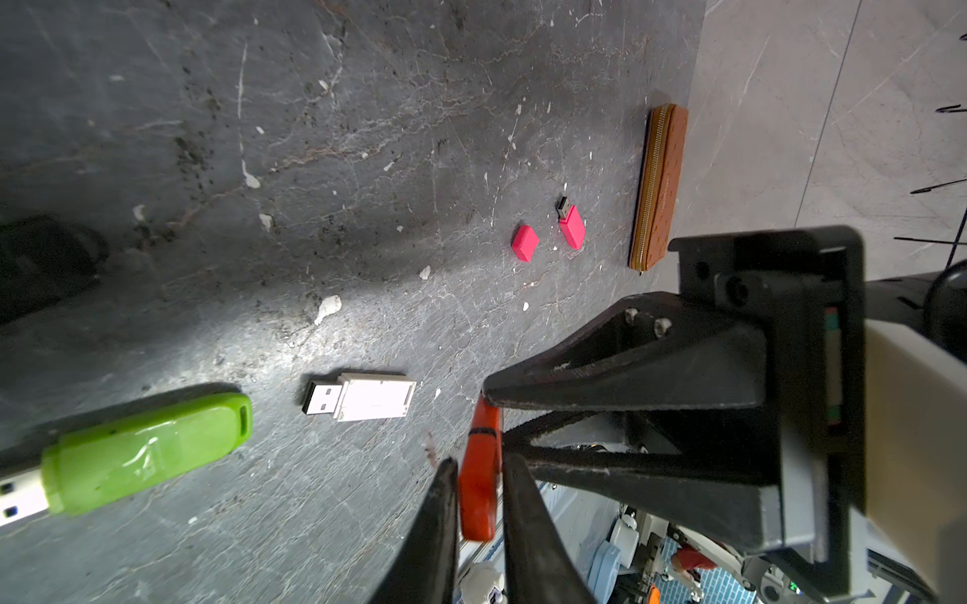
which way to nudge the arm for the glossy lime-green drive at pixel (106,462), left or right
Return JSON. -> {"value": "left"}
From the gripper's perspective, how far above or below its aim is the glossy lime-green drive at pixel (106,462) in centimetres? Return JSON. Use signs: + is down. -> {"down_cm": -1}
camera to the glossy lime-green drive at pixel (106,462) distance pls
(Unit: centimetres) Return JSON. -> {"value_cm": 9}
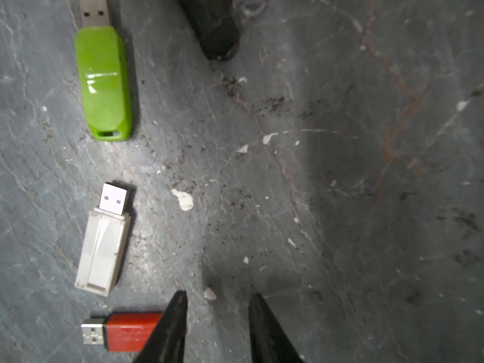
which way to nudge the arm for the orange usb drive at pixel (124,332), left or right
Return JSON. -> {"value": "left"}
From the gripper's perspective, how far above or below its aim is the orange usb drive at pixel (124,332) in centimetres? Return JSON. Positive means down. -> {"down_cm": 3}
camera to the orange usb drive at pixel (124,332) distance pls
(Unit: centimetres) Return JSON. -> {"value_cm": 11}
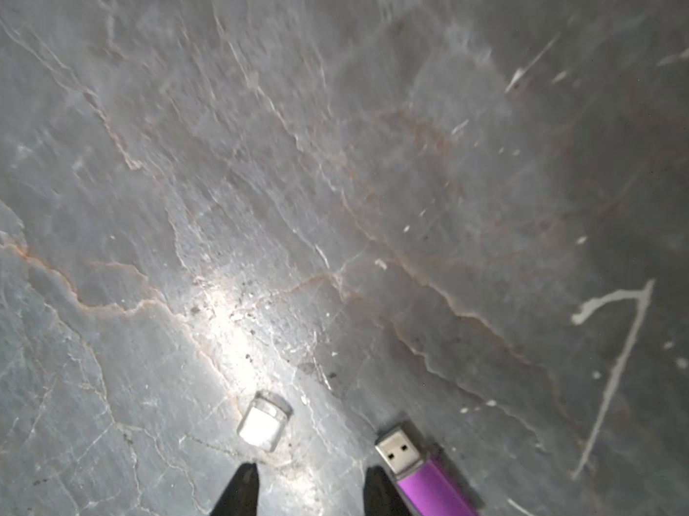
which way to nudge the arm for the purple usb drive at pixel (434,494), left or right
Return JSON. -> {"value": "right"}
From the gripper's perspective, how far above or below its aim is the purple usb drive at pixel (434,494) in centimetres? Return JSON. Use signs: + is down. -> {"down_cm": 3}
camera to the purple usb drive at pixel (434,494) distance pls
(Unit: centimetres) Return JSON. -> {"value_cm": 12}
